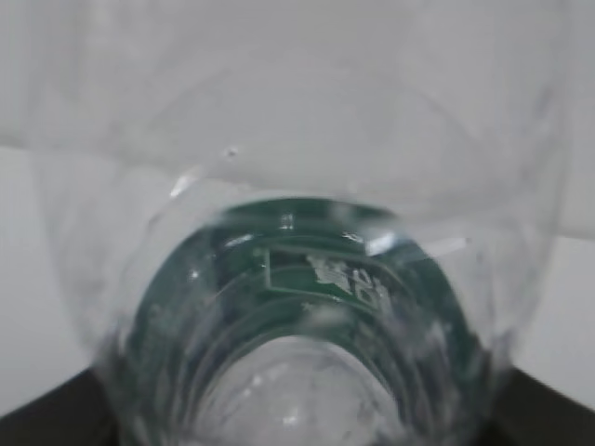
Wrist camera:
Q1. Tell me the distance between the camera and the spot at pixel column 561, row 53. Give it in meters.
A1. 0.332 m

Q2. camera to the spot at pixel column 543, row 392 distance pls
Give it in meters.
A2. 0.072 m

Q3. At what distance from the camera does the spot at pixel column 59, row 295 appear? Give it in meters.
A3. 0.250 m

